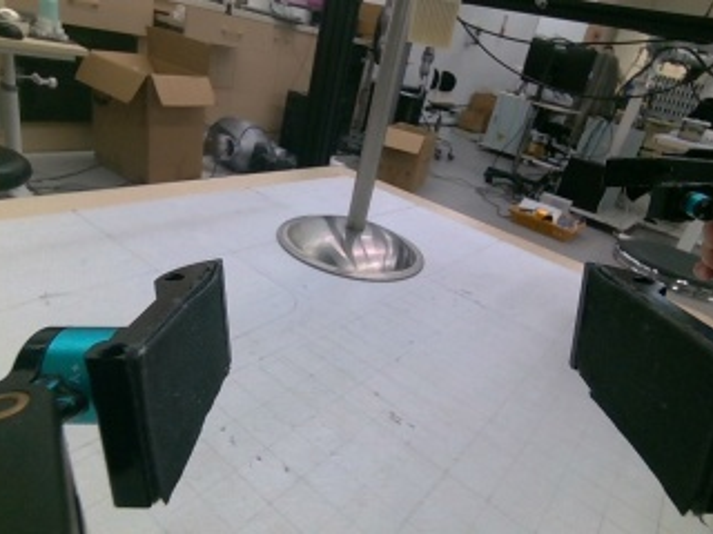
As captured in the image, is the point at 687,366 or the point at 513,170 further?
the point at 513,170

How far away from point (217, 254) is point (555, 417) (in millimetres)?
283

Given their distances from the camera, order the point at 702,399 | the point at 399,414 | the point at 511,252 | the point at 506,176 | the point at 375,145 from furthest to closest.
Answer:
the point at 506,176
the point at 511,252
the point at 375,145
the point at 399,414
the point at 702,399

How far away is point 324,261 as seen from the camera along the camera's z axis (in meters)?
0.431

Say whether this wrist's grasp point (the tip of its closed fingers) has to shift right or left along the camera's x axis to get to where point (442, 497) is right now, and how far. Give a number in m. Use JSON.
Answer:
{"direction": "right", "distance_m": 0.031}

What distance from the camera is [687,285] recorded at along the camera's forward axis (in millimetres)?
1216

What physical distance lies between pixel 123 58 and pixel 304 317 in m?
2.259

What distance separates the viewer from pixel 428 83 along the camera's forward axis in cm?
392.7

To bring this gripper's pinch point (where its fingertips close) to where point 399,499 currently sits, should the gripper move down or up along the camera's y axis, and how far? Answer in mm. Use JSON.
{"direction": "down", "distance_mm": 102}

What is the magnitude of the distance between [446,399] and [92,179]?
2.320 m

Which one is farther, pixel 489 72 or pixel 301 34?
pixel 489 72

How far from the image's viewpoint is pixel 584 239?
2.932 meters

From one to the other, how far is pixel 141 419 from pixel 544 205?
3211 mm

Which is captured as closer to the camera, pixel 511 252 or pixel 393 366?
pixel 393 366

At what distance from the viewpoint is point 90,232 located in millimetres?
394

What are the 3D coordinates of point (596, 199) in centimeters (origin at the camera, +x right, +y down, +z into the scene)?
(165.1, -46.9, 332.2)

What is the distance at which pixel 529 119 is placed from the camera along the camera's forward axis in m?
4.007

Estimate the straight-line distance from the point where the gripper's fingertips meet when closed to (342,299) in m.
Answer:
0.272

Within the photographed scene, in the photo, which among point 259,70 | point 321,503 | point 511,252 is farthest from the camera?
point 259,70

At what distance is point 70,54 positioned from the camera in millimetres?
1350

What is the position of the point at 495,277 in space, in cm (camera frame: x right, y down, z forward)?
(14.2, 1.0, 49.2)

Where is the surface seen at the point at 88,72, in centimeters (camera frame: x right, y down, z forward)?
(-119.2, -86.6, 211.2)

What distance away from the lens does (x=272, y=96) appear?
3.148m

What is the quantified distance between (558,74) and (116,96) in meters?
3.006

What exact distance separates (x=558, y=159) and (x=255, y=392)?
4079 mm

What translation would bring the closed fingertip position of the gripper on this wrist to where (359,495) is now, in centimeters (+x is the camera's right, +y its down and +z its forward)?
(-0.8, 9.9, 10.9)

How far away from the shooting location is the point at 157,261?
37.4 centimetres
